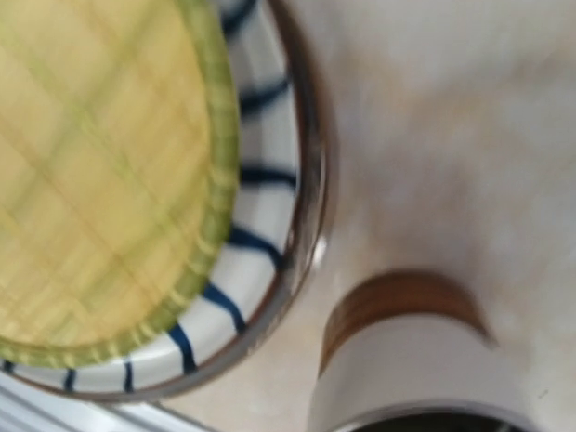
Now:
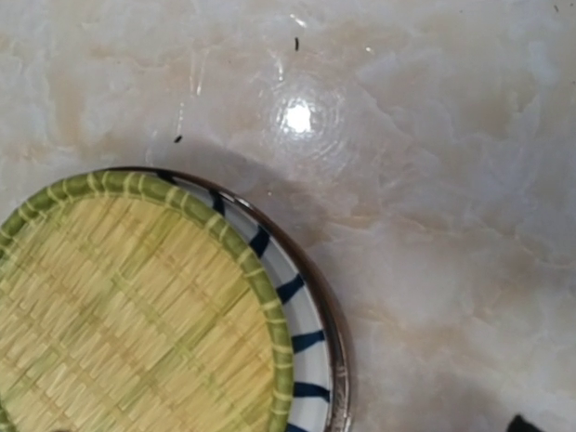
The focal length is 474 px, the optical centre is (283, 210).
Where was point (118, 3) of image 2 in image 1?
out of view
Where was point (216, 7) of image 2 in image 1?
out of view
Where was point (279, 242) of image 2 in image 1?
out of view
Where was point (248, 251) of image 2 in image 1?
out of view
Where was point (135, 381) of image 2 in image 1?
[30, 176]
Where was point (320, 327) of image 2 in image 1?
[283, 76]
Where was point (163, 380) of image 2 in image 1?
[64, 170]
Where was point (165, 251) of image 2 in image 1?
out of view
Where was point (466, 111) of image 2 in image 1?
out of view
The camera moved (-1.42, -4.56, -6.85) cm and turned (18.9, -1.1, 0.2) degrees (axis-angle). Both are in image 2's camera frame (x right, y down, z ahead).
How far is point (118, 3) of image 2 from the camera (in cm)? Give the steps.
In image 1: out of view, so can't triangulate
Estimated depth ≈ 26.8 cm
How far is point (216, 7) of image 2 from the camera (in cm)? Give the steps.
In image 1: out of view, so can't triangulate
Estimated depth ≈ 25.7 cm
